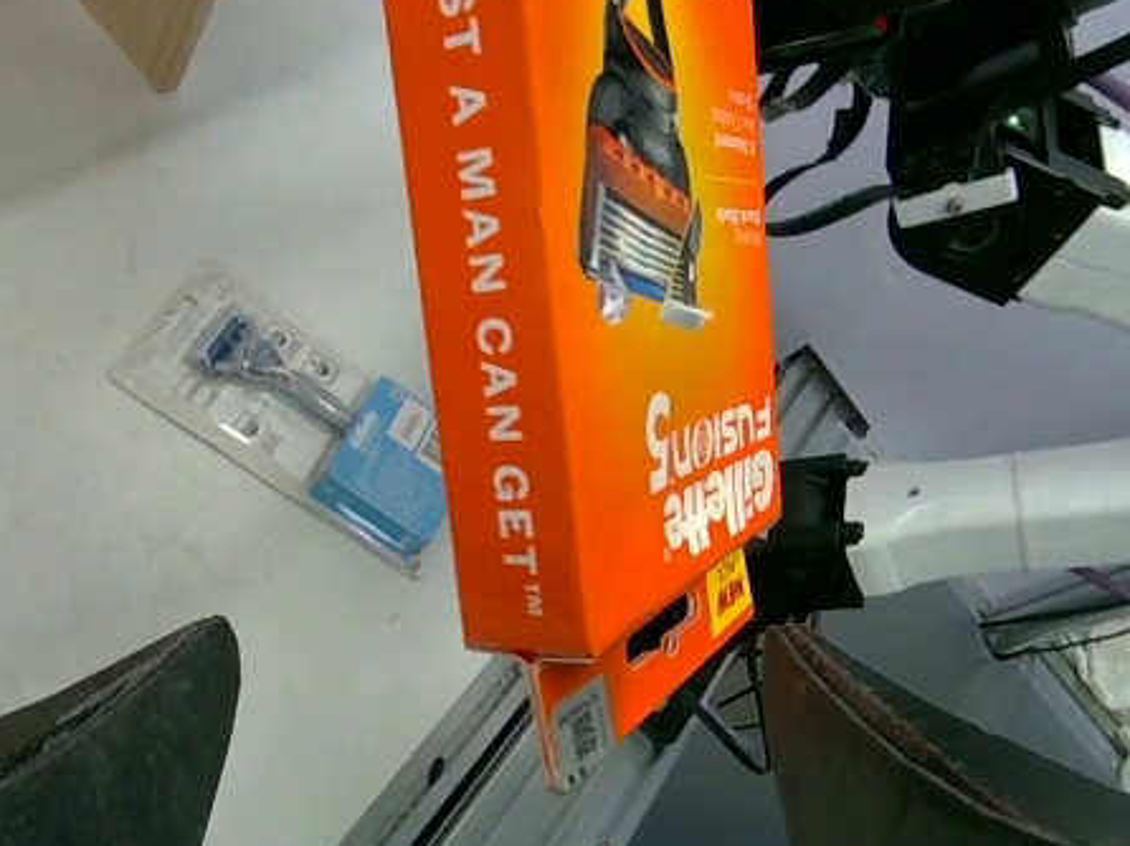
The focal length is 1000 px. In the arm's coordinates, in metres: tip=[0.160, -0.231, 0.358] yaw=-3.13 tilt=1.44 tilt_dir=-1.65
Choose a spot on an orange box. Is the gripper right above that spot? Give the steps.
Orange box: pixel (573, 44)
Going straight down, the gripper lands at: (483, 650)
Error right in the picture ≈ -0.018 m, after correcting for the viewing angle (in raw pixels, the point is right of the landing spot)
Error up in the picture ≈ 0.073 m
Picture right, in the arm's axes = (cos(yaw), sin(yaw)) = (cos(-3.13), sin(-3.13)) = (-1.000, -0.012)
Picture up, in the arm's axes = (-sin(yaw), cos(yaw)) = (0.012, -1.000)
Move = error right × picture right + error up × picture up = -0.018 × (-1.000, -0.012) + 0.073 × (0.012, -1.000) = (0.019, -0.073) m
Target = tip + move = (0.160, -0.231) + (0.019, -0.073) = (0.179, -0.304) m
Distance to move = √(0.019² + (-0.073)²) = 0.075 m
Lined up (within 0.02 m)? 0.075 ≥ 0.02, so no
